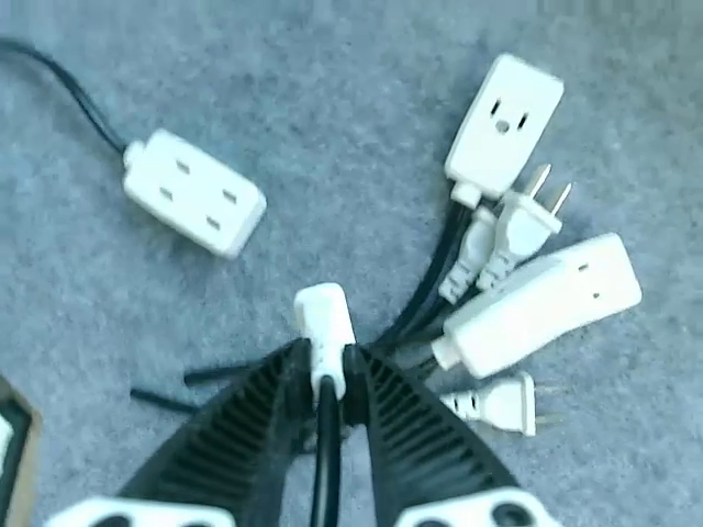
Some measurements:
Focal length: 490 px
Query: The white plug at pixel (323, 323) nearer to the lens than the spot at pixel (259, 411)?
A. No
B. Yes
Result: A
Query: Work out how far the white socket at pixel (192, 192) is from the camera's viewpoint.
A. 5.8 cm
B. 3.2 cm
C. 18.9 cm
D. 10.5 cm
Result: C
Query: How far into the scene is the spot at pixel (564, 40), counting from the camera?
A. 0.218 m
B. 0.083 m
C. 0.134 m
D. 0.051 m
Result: A
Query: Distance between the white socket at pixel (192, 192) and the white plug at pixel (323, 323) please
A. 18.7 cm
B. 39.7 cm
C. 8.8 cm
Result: C
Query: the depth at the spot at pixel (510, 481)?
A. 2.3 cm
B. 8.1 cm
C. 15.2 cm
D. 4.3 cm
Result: B
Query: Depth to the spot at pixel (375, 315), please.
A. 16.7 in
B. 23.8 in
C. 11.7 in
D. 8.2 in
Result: D
